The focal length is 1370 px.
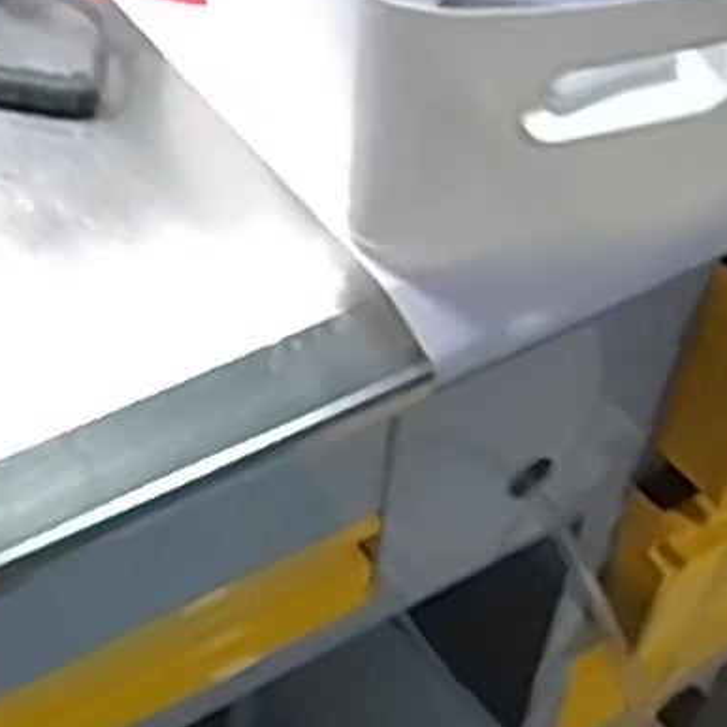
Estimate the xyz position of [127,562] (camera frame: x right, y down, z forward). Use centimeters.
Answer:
(-12.2, 10.2, 71.0)

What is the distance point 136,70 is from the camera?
566 millimetres

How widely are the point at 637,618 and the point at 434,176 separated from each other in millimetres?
386

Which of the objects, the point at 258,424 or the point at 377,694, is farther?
the point at 377,694

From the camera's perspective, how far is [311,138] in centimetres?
52.7

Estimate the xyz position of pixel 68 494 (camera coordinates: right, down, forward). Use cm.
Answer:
(-9.3, 4.1, 43.0)

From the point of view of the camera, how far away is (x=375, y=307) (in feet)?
1.612

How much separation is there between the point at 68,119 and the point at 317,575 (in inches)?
8.92

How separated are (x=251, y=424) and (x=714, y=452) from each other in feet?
0.941

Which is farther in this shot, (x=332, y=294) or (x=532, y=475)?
(x=532, y=475)

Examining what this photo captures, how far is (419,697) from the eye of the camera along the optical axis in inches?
26.89

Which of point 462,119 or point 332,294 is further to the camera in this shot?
point 332,294

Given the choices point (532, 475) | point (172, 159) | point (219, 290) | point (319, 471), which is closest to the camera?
point (219, 290)

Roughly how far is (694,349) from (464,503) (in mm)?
128

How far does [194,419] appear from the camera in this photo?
1.471 ft

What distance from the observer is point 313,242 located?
0.509 meters

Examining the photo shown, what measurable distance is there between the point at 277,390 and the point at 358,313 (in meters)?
0.046

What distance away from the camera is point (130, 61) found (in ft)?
1.856

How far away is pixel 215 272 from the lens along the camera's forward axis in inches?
19.50

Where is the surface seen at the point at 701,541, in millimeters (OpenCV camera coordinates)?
(173, 91, 726)

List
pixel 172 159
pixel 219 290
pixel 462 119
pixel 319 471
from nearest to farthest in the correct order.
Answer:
pixel 462 119 < pixel 219 290 < pixel 172 159 < pixel 319 471

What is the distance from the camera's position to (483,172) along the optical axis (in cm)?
44.6

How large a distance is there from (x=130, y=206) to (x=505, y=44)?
0.556 feet
